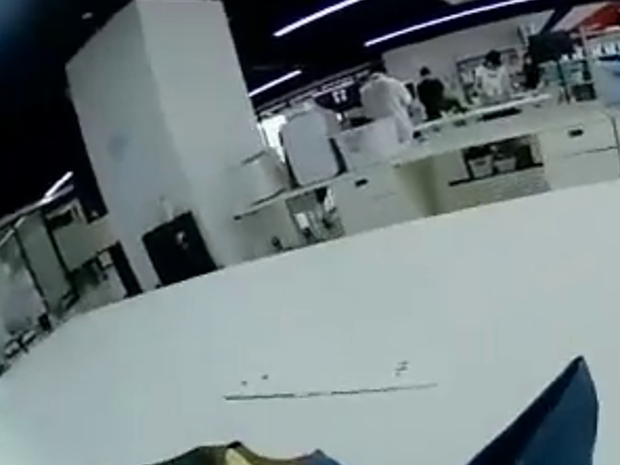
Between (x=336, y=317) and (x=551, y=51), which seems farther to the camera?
(x=551, y=51)

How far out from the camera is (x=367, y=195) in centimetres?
240.1

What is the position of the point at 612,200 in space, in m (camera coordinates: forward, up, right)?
(0.664, 0.073, 0.541)

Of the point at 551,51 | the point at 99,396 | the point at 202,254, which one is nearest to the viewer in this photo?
the point at 99,396

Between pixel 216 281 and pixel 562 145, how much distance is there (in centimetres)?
169.9

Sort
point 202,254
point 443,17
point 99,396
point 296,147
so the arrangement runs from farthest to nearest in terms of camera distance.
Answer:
point 443,17 → point 202,254 → point 296,147 → point 99,396

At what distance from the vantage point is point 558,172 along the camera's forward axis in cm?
191.1

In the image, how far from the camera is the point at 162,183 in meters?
2.956

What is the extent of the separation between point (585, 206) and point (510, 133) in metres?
1.619

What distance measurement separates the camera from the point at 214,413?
52.3 cm

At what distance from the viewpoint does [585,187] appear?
0.785 metres

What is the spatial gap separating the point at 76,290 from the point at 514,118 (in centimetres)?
579.4

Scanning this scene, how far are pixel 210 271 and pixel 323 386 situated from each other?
2.503m

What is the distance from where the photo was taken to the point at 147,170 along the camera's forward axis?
298.5 cm

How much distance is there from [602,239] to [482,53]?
19.553ft

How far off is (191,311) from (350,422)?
28.27 inches

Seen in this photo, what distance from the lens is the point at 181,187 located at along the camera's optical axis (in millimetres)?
2897

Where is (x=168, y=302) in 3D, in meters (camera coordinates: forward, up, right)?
(1.239, -0.189, -0.422)

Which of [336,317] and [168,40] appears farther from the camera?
[168,40]

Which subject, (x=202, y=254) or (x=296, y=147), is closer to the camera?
(x=296, y=147)

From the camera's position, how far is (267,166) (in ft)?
8.992

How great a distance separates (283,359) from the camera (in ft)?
1.935

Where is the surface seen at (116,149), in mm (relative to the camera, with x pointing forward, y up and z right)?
(3074, 632, -1495)
